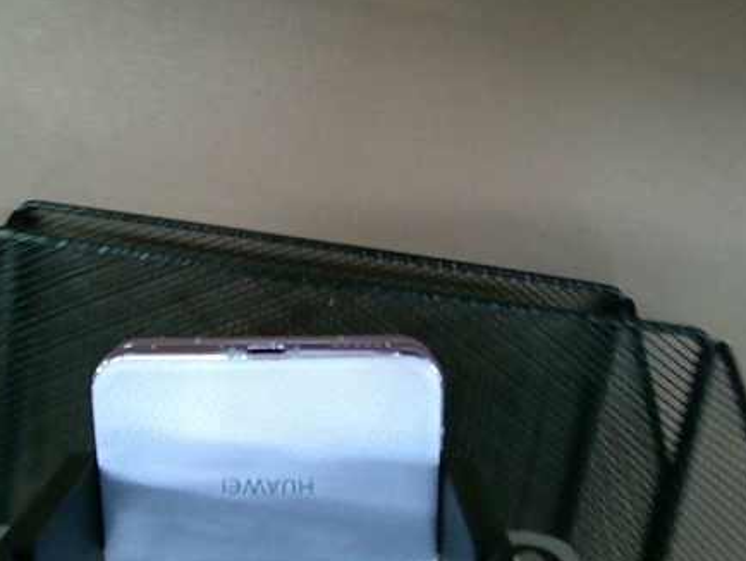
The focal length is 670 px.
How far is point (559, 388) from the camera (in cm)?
27.4
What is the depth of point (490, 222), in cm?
26.7
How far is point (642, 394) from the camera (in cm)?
24.9
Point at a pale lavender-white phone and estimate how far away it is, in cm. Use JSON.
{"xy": [267, 479], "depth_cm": 14.5}
